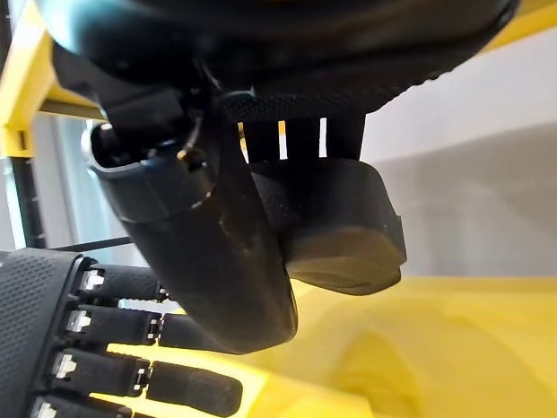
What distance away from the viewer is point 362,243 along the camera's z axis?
0.098 metres

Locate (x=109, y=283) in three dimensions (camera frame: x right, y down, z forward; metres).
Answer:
(-0.090, 0.040, 0.142)

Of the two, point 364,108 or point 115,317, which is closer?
point 364,108

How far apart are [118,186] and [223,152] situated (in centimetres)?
2.5

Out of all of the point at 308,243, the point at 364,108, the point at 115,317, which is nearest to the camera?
the point at 364,108

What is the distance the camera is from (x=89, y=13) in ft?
0.152

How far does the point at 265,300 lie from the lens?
0.089 m

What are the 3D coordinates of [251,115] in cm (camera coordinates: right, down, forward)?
(-0.8, -2.8, 8.2)

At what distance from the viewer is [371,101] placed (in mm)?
68

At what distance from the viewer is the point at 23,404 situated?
0.110 m

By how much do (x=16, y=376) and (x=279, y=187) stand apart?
144 millimetres

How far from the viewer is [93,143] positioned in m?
0.062

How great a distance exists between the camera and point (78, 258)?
0.140 meters

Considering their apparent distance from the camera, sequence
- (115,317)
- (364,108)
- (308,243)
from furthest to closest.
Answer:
(115,317)
(308,243)
(364,108)

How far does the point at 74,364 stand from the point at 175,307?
50 mm

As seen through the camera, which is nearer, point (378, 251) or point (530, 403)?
point (378, 251)

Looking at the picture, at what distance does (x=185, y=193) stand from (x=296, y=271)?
0.197 ft

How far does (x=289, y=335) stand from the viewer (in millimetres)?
107

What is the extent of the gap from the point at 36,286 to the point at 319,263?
5.52 inches

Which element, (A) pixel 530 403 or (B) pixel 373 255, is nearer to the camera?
(B) pixel 373 255

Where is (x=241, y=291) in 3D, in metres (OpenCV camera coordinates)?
(-0.012, 0.026, 0.083)

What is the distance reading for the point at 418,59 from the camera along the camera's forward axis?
0.051m

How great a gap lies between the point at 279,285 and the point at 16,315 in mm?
132
